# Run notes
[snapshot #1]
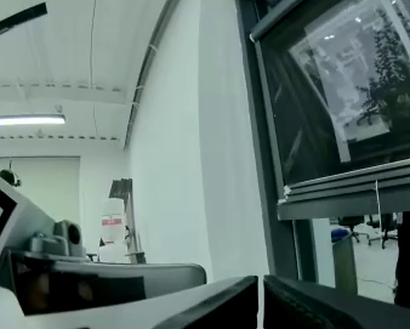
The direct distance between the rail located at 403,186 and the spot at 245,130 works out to 56cm.
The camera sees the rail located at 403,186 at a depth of 27cm.
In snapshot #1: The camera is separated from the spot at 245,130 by 71cm.
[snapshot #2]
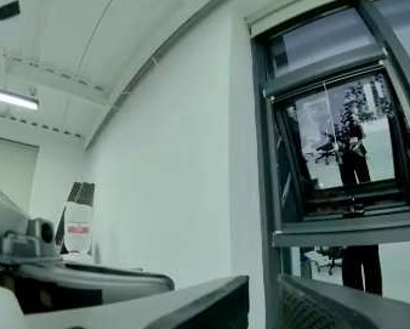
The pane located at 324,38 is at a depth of 97cm.
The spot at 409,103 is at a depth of 45cm.
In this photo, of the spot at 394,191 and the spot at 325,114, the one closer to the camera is the spot at 394,191.
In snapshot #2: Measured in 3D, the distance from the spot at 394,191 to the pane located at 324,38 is 112cm.
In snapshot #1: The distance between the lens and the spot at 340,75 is 45cm.
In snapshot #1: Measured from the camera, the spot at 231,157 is 64cm away.
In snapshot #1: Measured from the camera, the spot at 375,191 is 33cm away.
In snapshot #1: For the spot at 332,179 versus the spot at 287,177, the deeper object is the spot at 287,177.
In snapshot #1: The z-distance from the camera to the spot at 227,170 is 62cm.
